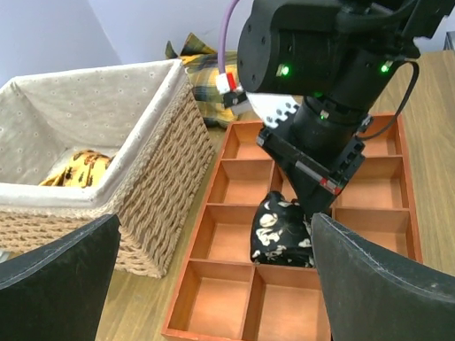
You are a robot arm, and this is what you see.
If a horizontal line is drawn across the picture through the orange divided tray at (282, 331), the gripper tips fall above it.
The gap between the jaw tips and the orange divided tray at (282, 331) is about 283 mm.
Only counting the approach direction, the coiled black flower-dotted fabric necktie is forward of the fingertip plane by 111 mm.
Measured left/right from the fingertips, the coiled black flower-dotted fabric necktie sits 63 mm right.
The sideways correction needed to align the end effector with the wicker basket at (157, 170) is 84 mm left.
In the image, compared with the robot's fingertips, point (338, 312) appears lower.
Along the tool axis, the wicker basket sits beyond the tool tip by 215 mm.
